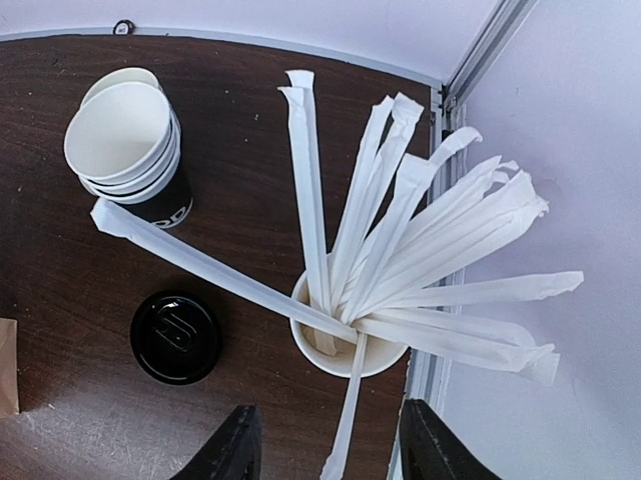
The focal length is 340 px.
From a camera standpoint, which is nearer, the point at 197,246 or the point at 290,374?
the point at 290,374

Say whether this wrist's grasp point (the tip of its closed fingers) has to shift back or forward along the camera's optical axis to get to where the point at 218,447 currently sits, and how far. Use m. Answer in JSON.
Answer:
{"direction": "back", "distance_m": 0.026}

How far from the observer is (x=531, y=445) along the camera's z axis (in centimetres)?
19.5

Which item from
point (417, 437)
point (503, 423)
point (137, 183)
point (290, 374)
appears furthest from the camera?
point (290, 374)

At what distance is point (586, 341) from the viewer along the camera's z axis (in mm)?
180

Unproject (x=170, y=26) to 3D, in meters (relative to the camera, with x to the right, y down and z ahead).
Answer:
(-0.248, -0.339, 0.433)

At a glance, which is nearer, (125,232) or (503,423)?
(125,232)

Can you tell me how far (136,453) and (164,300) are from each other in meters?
0.17

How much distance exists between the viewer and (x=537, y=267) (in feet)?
0.84

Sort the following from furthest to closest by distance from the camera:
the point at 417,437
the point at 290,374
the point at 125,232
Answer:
the point at 290,374 > the point at 125,232 > the point at 417,437

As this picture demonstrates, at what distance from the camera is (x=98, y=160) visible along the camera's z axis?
0.20 metres

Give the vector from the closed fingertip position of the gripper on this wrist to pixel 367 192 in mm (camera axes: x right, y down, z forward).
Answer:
(20, -78, 86)

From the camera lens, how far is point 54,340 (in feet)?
0.90

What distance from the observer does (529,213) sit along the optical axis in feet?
0.45

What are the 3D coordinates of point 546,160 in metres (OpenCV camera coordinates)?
(0.204, -0.072, 0.263)

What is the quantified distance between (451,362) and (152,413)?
320 millimetres

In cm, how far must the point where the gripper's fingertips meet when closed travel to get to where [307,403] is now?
23.5

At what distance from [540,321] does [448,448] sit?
22.7cm

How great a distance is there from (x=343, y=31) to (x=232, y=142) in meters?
0.23

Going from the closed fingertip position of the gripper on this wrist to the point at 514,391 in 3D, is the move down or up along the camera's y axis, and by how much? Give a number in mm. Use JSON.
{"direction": "down", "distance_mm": 77}

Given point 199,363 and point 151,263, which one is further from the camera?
point 151,263

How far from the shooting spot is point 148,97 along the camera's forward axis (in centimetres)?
21.8

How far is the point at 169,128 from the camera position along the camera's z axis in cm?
21.6

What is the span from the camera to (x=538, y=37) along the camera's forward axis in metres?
0.28

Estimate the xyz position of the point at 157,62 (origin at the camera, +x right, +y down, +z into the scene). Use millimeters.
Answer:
(-238, -249, 397)

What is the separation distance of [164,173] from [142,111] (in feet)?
0.17

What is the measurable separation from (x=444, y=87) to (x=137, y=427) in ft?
1.97
